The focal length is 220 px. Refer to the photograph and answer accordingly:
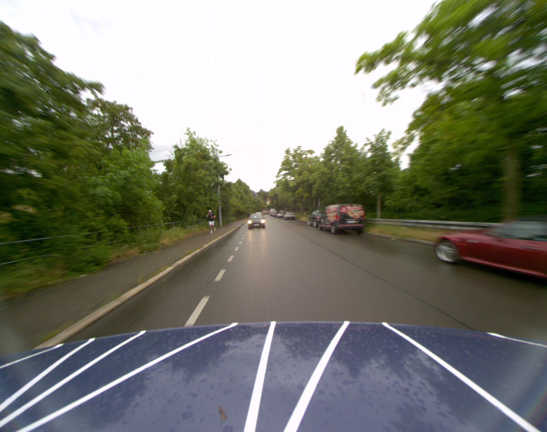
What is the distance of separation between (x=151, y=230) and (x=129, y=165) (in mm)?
3427

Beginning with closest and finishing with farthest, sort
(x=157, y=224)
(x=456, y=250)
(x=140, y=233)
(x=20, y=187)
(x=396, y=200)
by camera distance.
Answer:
(x=20, y=187) < (x=456, y=250) < (x=140, y=233) < (x=157, y=224) < (x=396, y=200)

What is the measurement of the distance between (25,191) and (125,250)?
11.7ft

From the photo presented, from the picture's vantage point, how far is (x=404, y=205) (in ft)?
54.1

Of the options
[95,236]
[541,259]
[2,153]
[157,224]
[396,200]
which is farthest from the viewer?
[396,200]

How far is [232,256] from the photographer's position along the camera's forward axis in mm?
8625

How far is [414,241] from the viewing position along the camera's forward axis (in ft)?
30.9

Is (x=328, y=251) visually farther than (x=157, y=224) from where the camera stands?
No

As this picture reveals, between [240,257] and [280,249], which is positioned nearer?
[240,257]

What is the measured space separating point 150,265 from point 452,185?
1780 cm

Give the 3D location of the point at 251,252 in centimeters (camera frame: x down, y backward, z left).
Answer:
(154, -930, 96)

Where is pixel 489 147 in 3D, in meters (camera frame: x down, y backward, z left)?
(-2.46, -7.80, -7.83)

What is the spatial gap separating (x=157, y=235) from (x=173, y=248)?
0.95m

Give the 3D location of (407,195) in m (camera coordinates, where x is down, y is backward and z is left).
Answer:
(-1.60, -16.56, -10.27)

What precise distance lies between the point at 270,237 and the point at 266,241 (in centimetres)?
218

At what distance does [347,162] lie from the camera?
18.3m

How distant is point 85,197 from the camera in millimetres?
7882

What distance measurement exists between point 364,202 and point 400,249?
13.4 meters

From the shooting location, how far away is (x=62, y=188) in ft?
20.0

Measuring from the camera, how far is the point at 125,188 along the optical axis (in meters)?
8.80

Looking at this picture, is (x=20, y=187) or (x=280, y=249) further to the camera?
(x=280, y=249)

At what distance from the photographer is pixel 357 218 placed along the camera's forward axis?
13308 mm

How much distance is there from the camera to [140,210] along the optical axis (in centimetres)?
1043
